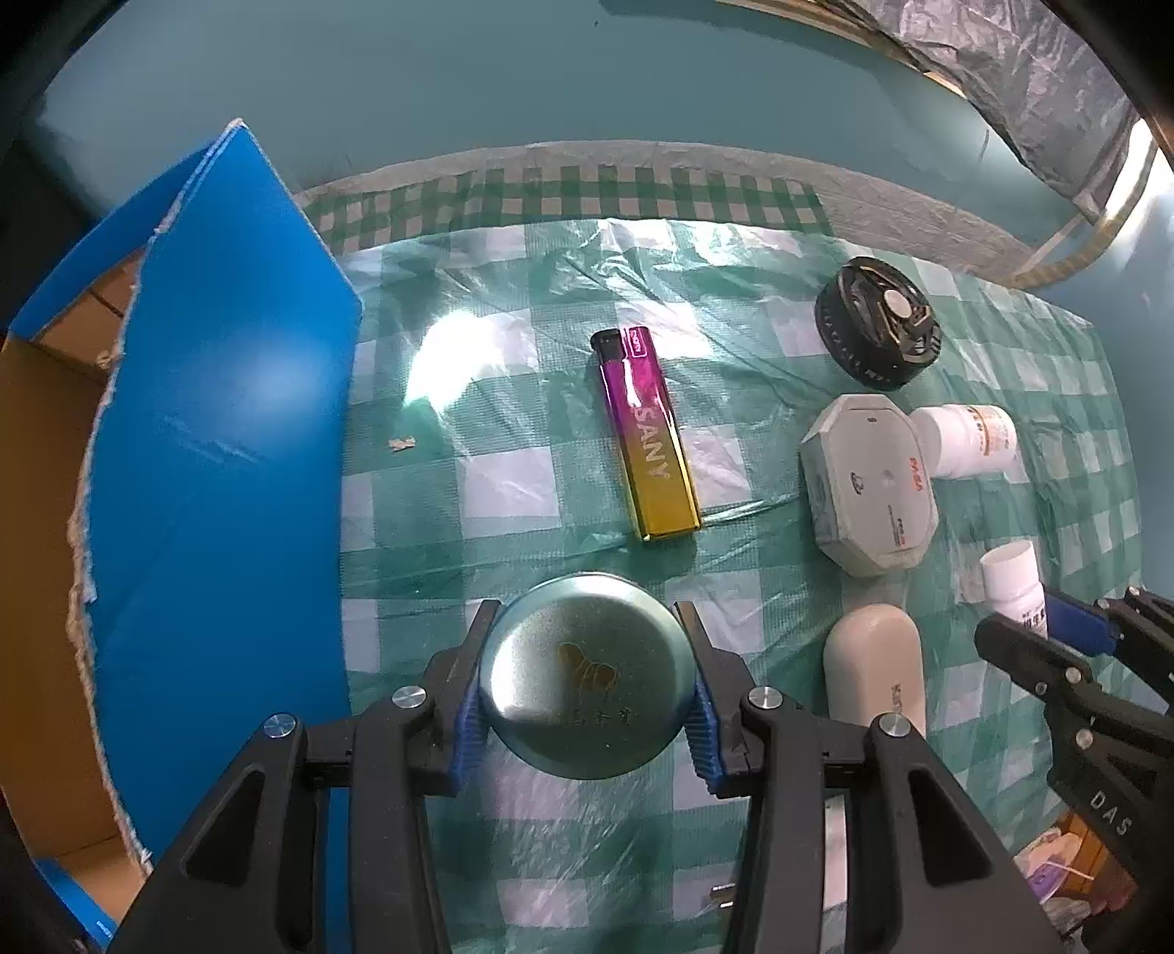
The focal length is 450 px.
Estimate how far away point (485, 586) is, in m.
0.149
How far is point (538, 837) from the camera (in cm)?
12.9
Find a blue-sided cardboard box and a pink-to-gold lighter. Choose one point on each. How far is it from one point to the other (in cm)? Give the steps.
Blue-sided cardboard box: at (221, 456), depth: about 8.6 cm
Pink-to-gold lighter: at (650, 441), depth: about 15.0 cm
Difference in the image plane: about 11.4 cm
Depth difference = 15.0 - 8.6 = 6.4 cm
Total distance = sqrt(difference in the image plane^2 + depth difference^2) = sqrt(11.4^2 + 6.4^2) = 13.1 cm
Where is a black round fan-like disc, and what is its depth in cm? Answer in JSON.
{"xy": [877, 331], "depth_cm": 14.4}
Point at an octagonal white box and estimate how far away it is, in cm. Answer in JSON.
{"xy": [870, 489], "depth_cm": 13.6}
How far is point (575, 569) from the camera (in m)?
0.151
